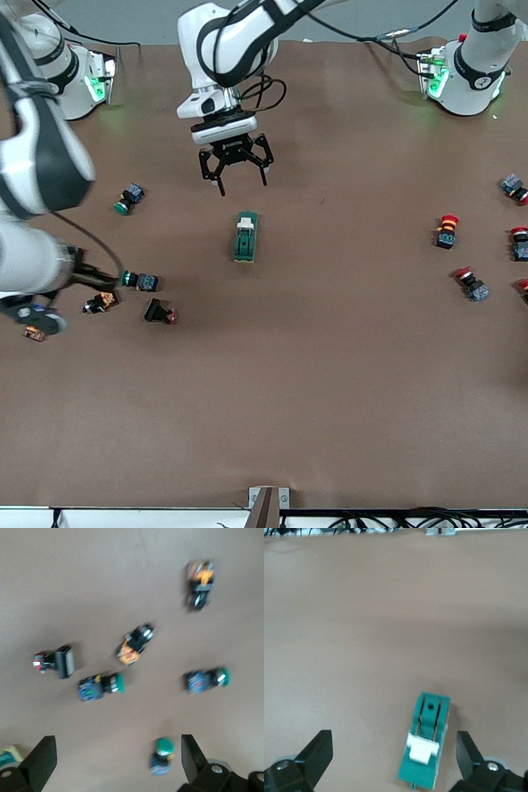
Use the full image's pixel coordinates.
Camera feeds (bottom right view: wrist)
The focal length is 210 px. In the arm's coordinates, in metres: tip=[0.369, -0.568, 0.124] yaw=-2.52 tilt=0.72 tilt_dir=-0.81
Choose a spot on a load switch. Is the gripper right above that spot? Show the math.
Load switch: at (426, 744)
Going straight down, the gripper lands at: (411, 767)
Error right in the picture ~ 0.021 m
Error up in the picture ~ 0.022 m
Picture right, in the arm's axes = (cos(yaw), sin(yaw)) = (cos(-2.52), sin(-2.52)) = (-0.813, -0.582)
Picture up, in the arm's axes = (-sin(yaw), cos(yaw)) = (0.582, -0.813)
Move = error right * picture right + error up * picture up = 0.021 * (-0.813, -0.582) + 0.022 * (0.582, -0.813) = (-0.004, -0.030) m
Target = tip + move = (0.369, -0.568) + (-0.004, -0.030) = (0.365, -0.598) m
Distance to move = sqrt((-0.004)**2 + (-0.030)**2) = 0.030 m
Lined up (within 0.02 m)? 0.030 >= 0.02, so no
